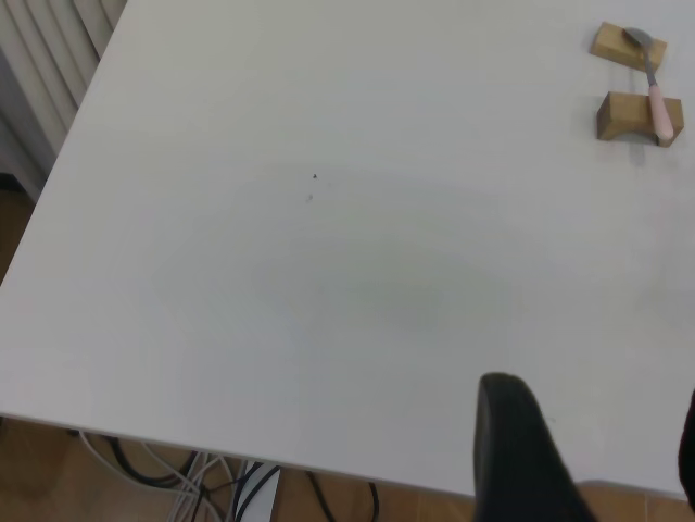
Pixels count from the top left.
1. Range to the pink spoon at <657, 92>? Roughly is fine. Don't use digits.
Fifty-seven centimetres
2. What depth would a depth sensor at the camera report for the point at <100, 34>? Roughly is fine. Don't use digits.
Eighty-eight centimetres
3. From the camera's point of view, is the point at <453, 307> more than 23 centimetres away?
Yes
